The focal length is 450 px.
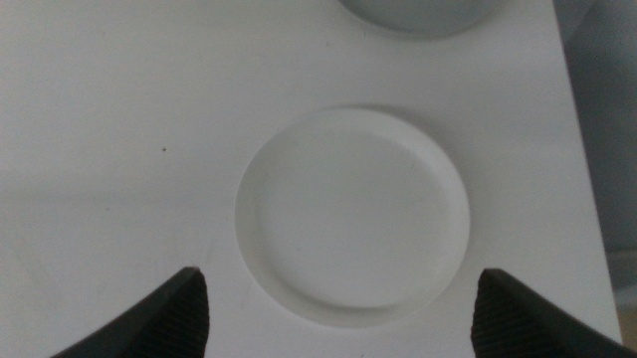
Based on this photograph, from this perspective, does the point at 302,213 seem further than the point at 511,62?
No

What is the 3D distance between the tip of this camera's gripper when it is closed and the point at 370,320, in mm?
230

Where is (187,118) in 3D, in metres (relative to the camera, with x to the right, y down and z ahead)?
(-0.115, -0.058, 0.417)

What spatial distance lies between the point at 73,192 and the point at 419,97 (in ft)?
1.049

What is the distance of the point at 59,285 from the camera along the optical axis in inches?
14.21

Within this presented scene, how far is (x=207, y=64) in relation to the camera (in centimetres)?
44.2

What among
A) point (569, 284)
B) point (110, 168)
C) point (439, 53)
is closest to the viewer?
point (569, 284)

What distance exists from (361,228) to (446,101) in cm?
14.6

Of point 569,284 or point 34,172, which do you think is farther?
point 34,172

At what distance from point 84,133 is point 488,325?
1.317ft

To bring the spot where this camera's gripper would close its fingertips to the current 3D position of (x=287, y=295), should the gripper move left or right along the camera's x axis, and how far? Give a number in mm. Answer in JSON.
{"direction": "left", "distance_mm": 26}

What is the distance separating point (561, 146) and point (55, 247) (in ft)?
1.433

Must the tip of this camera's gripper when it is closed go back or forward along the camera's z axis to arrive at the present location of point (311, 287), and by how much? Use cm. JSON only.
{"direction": "forward", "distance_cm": 23.0}

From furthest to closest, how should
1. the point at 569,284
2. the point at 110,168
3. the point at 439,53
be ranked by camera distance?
the point at 439,53
the point at 110,168
the point at 569,284

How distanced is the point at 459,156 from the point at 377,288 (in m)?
0.137

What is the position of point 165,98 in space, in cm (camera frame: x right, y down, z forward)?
(-13.9, -7.8, 42.8)

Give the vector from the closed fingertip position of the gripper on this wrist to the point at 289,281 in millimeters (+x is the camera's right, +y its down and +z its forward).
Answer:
(-25, 47, 232)

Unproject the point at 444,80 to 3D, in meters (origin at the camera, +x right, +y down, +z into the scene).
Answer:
(0.124, -0.095, 0.424)

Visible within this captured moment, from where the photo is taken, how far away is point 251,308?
0.347 meters

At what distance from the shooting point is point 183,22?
1.528ft

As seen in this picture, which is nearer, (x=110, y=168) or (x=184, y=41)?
(x=110, y=168)

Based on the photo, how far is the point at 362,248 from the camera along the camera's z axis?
1.182 feet

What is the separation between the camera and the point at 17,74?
444 millimetres

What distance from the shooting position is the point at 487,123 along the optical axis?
40.3 centimetres

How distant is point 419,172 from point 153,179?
0.755 ft

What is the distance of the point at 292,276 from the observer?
353 mm

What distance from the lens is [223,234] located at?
37.1cm
